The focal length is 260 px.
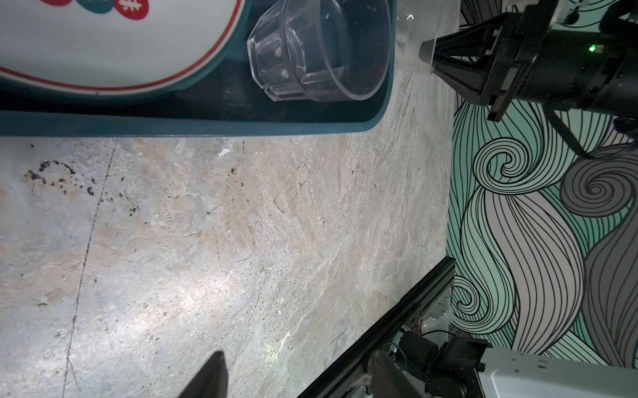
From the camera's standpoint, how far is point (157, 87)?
0.139 m

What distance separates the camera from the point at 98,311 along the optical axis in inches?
6.41

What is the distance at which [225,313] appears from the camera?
0.233 metres

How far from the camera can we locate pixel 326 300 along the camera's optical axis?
1.113ft

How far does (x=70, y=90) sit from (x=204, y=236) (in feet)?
0.413

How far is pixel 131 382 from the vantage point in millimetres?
180

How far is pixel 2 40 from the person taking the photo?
0.104 meters

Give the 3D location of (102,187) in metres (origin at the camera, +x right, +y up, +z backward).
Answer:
(-0.140, 0.007, -0.160)

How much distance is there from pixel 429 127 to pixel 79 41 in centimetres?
49.9

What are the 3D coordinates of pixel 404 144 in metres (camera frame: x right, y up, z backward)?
(0.136, 0.082, -0.446)

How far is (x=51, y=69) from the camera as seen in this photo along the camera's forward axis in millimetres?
112

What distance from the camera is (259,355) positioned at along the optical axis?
0.876ft

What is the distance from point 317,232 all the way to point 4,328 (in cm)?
25.4

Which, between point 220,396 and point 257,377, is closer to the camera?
point 220,396

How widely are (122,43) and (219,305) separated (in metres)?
0.192

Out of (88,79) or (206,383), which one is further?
(88,79)

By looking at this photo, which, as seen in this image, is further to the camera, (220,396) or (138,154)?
(138,154)

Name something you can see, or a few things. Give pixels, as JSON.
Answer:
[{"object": "clear ribbed tumbler", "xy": [319, 39]}]
